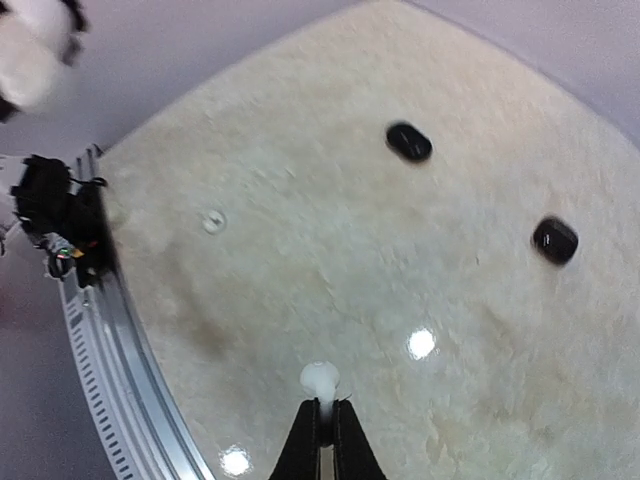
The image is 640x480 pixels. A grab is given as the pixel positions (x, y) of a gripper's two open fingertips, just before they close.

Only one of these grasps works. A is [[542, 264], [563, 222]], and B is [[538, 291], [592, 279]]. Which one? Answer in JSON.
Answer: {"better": "A", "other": "misses"}

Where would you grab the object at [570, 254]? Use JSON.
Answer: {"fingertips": [[522, 223], [584, 255]]}

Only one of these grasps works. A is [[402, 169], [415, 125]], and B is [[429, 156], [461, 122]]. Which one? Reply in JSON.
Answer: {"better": "A", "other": "finger_hits_object"}

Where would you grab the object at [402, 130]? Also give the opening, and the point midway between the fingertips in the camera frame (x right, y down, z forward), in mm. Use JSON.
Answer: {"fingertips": [[385, 127], [437, 164]], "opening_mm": 90, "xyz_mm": [112, -119, 411]}

